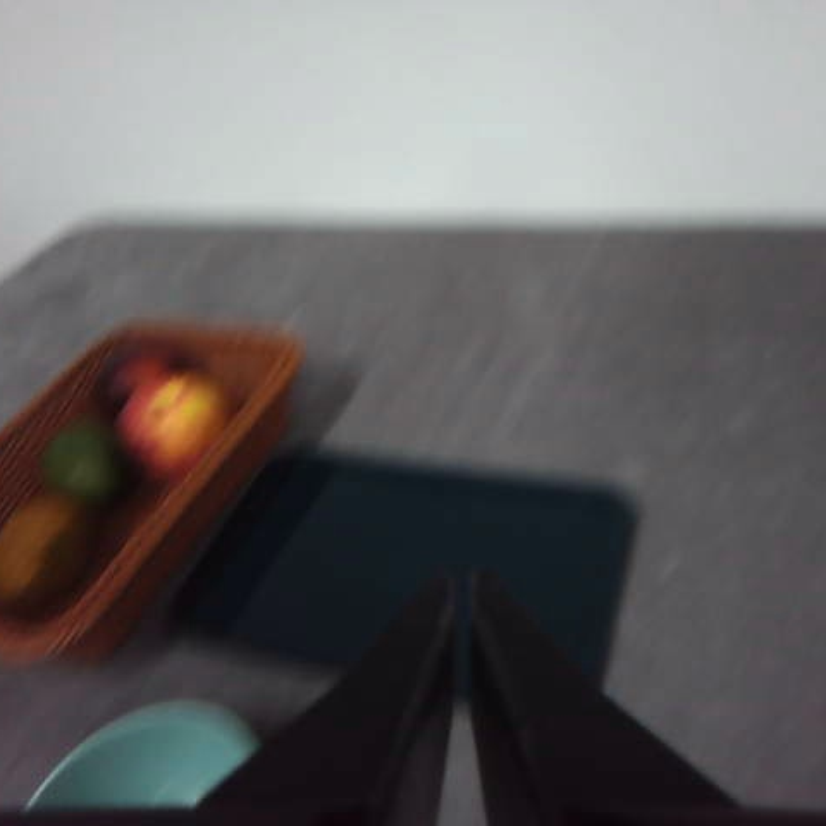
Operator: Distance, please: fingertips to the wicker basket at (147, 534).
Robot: 0.385 m
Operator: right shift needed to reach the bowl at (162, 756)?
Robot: no
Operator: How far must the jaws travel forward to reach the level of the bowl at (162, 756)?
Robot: 0.189 m
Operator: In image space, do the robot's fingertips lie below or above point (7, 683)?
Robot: above
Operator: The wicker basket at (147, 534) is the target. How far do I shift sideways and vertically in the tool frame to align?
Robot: left 0.183 m and down 0.162 m
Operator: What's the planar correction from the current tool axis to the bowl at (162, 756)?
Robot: left 0.144 m and down 0.222 m
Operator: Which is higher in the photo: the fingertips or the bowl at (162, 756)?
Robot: the fingertips
